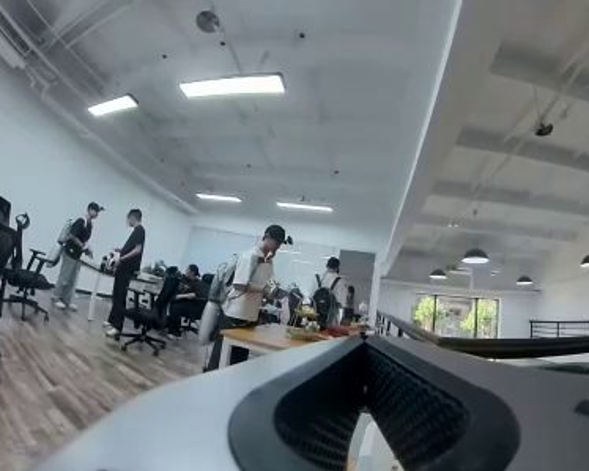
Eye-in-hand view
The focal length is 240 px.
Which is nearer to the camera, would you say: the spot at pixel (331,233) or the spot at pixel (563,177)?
The spot at pixel (563,177).

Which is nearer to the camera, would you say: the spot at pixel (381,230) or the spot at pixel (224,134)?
The spot at pixel (224,134).

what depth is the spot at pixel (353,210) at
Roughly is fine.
6.0 m.

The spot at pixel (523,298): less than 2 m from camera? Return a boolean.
False

